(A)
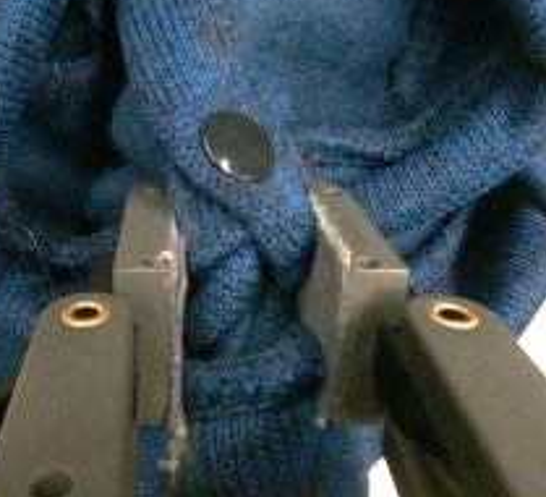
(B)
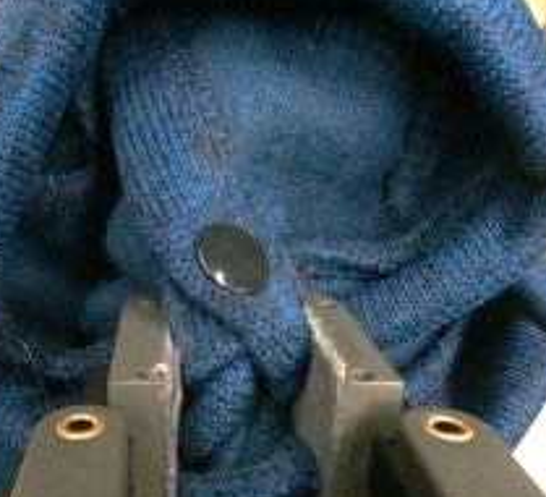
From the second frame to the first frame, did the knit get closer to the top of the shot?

yes

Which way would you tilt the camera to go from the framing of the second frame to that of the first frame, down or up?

down

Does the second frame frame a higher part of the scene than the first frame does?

yes

